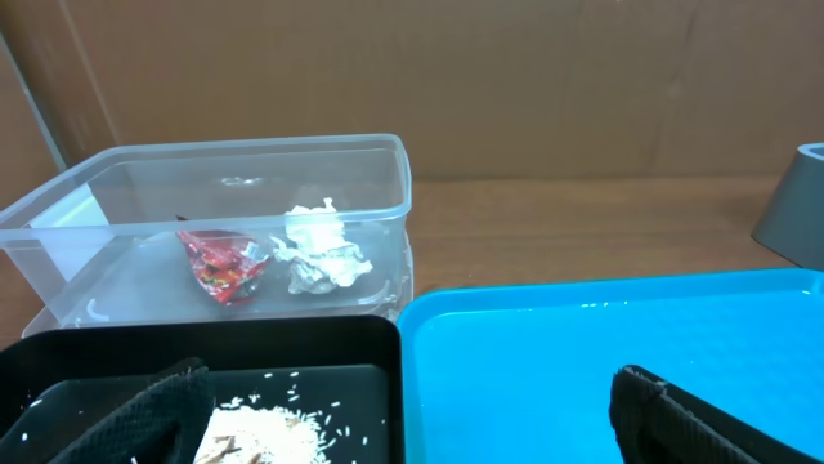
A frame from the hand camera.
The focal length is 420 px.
Centering the tool tip on the black tray located at (65, 366) calls for a sideways translation of 0.25 m to the left.
The gripper's remaining advance to be level with the black tray located at (65, 366) is 0.16 m.
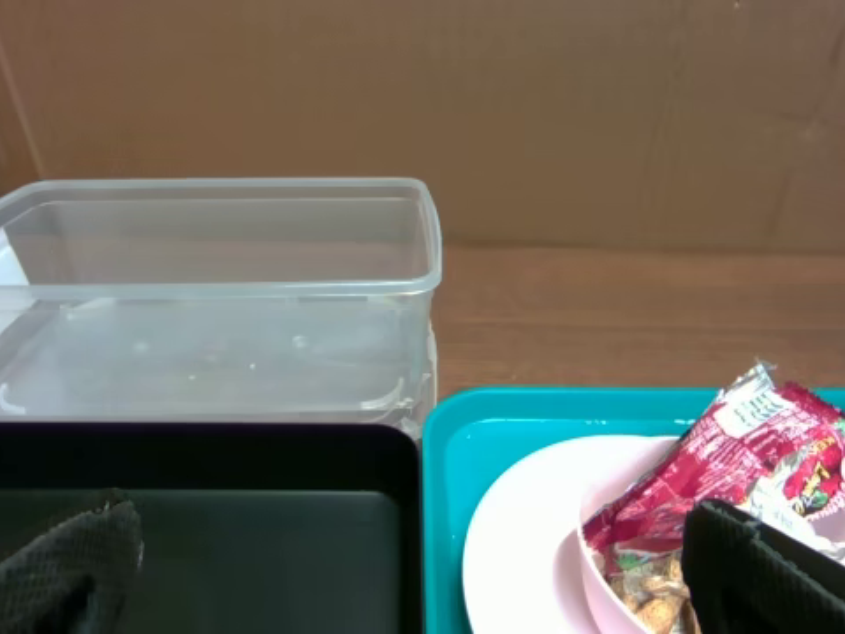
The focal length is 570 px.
Centering the tool tip on the black tray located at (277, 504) calls for a sideways translation of 0.07 m to the left.
The gripper's remaining advance to be level with the black tray is 0.16 m.
